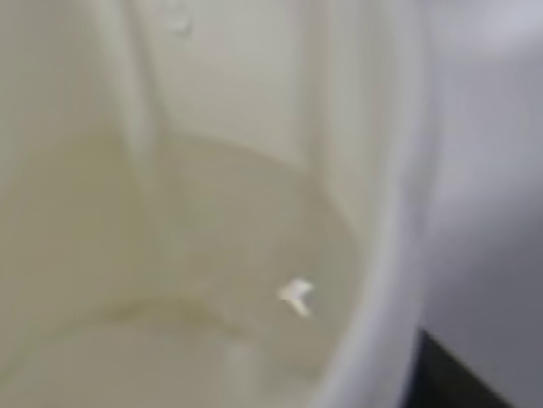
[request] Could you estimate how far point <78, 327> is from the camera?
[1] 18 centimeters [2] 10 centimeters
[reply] 1
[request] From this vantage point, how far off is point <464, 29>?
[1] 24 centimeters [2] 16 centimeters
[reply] 1
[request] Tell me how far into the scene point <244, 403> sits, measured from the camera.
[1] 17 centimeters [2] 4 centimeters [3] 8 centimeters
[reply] 1
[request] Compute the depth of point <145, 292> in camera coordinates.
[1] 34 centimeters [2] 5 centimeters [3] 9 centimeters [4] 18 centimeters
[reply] 4
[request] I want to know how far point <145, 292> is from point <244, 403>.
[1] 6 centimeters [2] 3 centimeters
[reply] 2
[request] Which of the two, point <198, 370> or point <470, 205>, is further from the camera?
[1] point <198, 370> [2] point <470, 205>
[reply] 2
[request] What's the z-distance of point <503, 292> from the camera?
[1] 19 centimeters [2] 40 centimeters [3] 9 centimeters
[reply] 1
